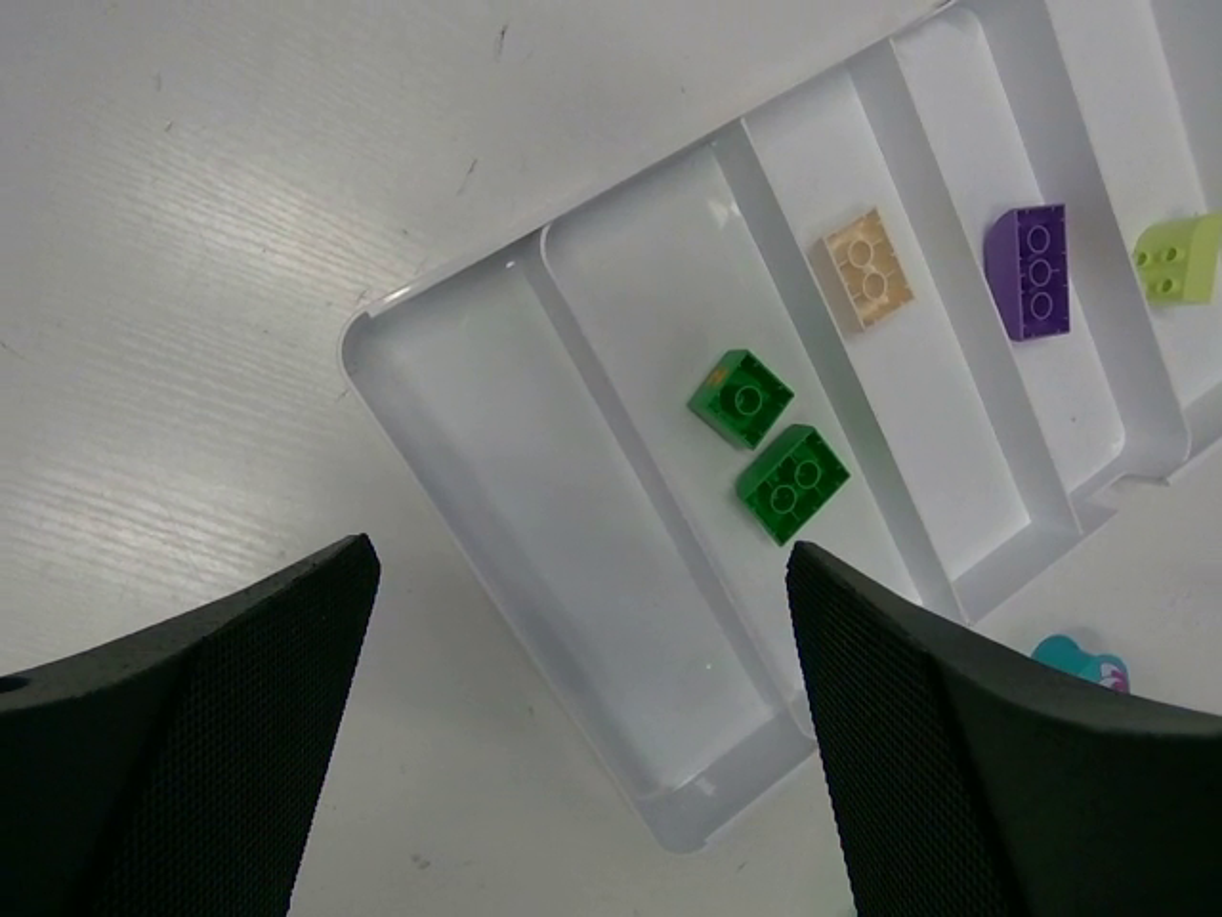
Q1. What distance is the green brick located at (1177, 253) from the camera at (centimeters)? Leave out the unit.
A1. 38.7

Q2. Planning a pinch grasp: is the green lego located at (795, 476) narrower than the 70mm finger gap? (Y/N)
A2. Y

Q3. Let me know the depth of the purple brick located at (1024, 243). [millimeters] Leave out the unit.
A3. 364

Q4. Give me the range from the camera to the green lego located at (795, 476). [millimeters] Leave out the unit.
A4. 340

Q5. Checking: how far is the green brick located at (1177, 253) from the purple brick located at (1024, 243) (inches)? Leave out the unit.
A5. 3.8

